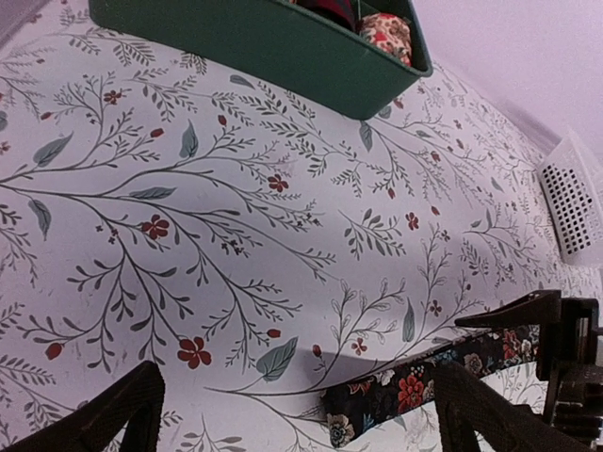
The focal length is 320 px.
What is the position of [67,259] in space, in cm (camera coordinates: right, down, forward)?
(-13.0, 2.1, 14.8)

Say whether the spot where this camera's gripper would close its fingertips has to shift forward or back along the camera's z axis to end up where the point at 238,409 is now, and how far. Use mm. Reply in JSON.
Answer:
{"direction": "forward", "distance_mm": 65}

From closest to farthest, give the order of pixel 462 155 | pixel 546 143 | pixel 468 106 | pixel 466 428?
1. pixel 466 428
2. pixel 462 155
3. pixel 468 106
4. pixel 546 143

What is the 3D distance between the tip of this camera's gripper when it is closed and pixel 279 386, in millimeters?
94

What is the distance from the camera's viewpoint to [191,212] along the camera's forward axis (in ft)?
0.63

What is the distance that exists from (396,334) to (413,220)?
104mm

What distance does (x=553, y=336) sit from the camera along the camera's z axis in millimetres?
174

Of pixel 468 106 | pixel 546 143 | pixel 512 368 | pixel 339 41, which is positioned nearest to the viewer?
pixel 339 41

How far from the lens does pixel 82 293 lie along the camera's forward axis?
0.15 metres

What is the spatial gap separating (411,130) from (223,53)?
0.694ft

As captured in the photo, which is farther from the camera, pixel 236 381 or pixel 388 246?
pixel 388 246

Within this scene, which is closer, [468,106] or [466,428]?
[466,428]

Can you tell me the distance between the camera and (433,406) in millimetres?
213

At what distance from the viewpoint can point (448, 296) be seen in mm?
261

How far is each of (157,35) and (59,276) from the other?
201mm

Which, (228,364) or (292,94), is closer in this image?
(228,364)

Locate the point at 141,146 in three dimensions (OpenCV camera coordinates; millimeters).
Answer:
(-104, -50, 192)

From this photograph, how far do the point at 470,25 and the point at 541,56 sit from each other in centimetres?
15.8

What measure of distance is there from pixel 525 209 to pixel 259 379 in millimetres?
448

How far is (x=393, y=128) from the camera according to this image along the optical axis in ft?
1.03

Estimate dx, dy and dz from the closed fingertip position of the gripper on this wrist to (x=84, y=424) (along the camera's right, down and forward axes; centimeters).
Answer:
(-5.1, -0.4, -4.0)

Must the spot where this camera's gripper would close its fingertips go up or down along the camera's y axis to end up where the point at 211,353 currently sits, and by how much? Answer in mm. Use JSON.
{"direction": "down", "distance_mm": 22}

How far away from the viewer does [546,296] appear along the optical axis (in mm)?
156

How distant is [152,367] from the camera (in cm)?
8.9

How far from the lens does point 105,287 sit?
0.15 meters

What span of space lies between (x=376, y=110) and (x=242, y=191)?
147 millimetres

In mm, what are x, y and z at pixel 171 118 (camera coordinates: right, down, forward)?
(-91, -73, 209)
